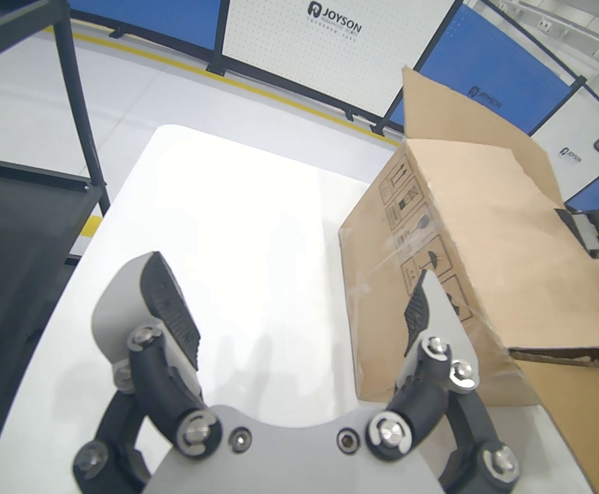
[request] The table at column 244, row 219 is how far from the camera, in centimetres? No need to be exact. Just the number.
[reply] 34
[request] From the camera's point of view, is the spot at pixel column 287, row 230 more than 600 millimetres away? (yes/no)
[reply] no
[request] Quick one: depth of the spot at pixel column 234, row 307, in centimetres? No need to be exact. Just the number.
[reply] 27
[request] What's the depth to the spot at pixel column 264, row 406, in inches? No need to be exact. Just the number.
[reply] 9
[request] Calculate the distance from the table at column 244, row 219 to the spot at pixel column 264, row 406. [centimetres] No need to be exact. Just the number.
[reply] 22
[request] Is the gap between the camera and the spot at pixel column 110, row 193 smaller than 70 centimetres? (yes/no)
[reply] no
